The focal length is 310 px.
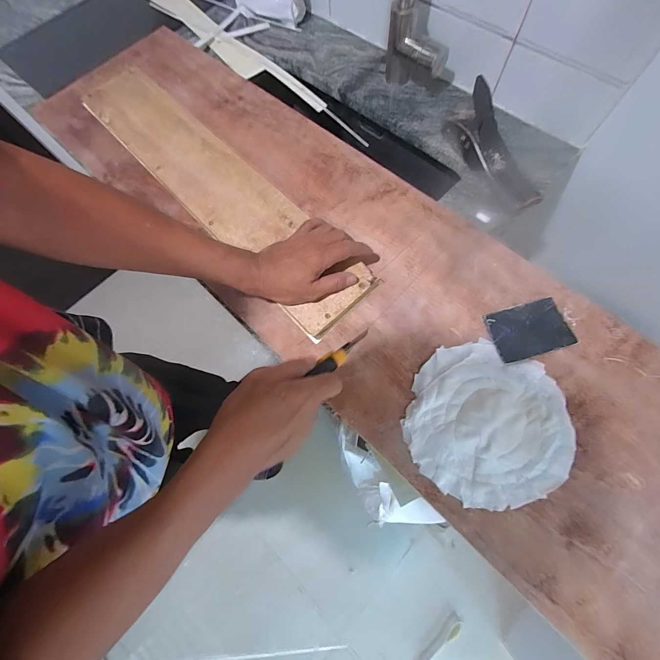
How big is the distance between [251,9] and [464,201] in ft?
2.12

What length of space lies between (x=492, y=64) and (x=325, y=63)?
310 mm

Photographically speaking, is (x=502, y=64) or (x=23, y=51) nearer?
(x=502, y=64)

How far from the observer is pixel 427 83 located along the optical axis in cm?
57.6

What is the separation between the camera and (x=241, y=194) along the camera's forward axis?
0.48m

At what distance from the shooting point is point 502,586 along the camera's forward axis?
96.8 centimetres

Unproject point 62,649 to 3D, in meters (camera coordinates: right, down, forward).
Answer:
(-0.178, 0.212, 0.207)

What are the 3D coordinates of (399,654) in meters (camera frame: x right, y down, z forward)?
(0.217, 1.021, 0.978)

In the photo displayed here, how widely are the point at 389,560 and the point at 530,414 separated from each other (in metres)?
1.01

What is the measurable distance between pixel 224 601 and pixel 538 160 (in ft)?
4.89

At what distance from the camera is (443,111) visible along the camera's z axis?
55.8 cm

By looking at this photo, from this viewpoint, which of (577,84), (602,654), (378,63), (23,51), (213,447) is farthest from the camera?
(23,51)

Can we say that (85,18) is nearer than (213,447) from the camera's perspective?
No

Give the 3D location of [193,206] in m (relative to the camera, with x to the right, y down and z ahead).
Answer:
(-0.208, -0.188, 0.473)

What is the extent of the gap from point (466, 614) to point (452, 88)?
142.8cm

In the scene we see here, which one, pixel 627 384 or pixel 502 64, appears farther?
pixel 502 64

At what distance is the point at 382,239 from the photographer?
45.9 cm

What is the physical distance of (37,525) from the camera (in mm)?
285

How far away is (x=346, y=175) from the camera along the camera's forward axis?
502 millimetres

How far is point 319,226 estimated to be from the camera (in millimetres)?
414

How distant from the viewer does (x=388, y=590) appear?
3.441ft

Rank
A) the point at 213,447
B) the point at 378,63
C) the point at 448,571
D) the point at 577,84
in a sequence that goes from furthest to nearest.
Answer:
the point at 448,571 > the point at 378,63 > the point at 577,84 > the point at 213,447

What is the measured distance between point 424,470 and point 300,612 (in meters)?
1.08
